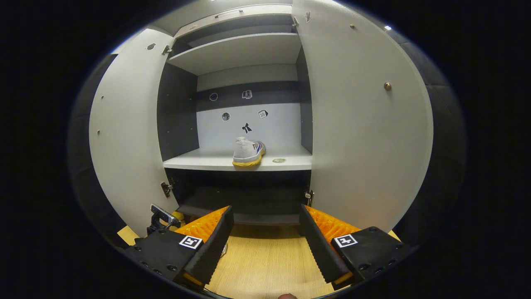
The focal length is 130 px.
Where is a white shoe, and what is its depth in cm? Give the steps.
Pixel: (249, 148)
Endpoints: (234, 150), (261, 155)
Apparent size = sqrt((261 - 234)^2 + (155 - 150)^2) = 27 px
Real size: about 6.4 cm
Distance from the camera = focal length * real size / apparent size = 130 * 6.4 / 27 = 30.8 cm
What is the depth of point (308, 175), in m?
0.320
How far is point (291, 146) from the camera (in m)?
0.554
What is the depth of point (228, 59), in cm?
40.4
